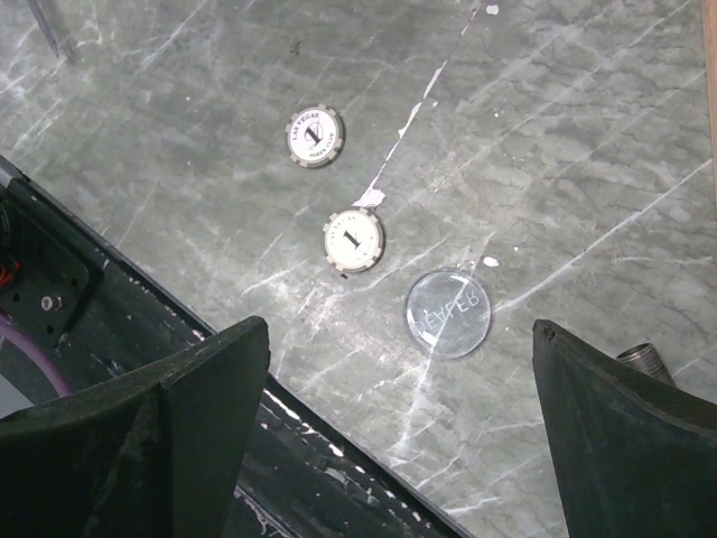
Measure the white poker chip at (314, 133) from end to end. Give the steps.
Actual size ≈ 3.8 cm
Edges: (308, 107), (322, 165)
Size in the image = √((322 − 308)² + (165 − 107)²) = 60 px
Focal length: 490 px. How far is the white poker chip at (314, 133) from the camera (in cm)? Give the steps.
Depth = focal length × actual size / size in the image = 490 × 3.8 / 60 = 31.0 cm
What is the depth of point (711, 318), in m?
0.24
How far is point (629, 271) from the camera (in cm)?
25.1
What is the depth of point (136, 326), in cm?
33.5
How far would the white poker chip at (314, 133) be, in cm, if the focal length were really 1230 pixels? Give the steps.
Depth = focal length × actual size / size in the image = 1230 × 3.8 / 60 = 77.9 cm
